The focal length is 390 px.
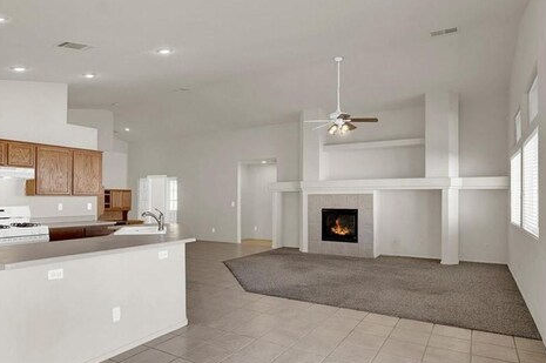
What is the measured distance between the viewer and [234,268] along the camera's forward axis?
22.7ft

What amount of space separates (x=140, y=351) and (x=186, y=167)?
852 cm

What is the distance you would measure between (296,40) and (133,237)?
3102 millimetres

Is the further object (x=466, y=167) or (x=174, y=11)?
(x=466, y=167)

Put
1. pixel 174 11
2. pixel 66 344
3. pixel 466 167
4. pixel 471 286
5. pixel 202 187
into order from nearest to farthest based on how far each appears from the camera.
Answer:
pixel 66 344 → pixel 174 11 → pixel 471 286 → pixel 466 167 → pixel 202 187

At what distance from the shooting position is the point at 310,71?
7148 millimetres

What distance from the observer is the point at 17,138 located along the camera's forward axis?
223 inches

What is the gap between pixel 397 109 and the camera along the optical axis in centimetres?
855

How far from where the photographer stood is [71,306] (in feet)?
9.43

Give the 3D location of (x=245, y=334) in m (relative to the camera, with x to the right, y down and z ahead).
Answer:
(-0.27, 1.47, 3.77)

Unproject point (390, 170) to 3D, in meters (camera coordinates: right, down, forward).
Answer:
(2.50, -0.23, 8.59)

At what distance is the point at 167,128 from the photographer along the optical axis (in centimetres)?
1090

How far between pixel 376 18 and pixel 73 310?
13.5 ft

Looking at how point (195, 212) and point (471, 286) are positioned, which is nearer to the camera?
point (471, 286)

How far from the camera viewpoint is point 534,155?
4378 millimetres

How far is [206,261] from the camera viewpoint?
7.71 metres

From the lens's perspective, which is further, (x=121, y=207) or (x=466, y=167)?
(x=121, y=207)

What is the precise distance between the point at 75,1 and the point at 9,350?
287 cm

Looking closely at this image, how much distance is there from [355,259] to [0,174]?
6343 millimetres

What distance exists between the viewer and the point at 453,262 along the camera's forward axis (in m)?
7.51

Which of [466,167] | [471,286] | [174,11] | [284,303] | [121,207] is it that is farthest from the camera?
[121,207]

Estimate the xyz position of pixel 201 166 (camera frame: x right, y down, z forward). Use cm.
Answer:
(-207, -44, 1118)

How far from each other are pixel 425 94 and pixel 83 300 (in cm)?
684
